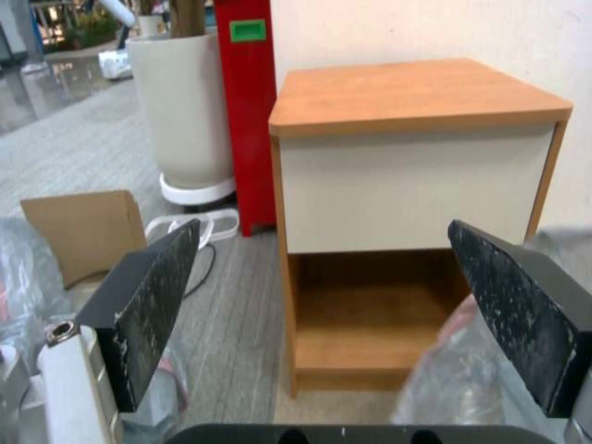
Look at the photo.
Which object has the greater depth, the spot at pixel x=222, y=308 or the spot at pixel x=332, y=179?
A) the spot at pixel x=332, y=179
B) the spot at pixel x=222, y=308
B
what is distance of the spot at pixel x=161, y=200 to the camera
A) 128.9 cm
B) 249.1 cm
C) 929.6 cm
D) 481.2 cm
A
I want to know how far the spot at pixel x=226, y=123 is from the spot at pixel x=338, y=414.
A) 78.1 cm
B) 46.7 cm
A
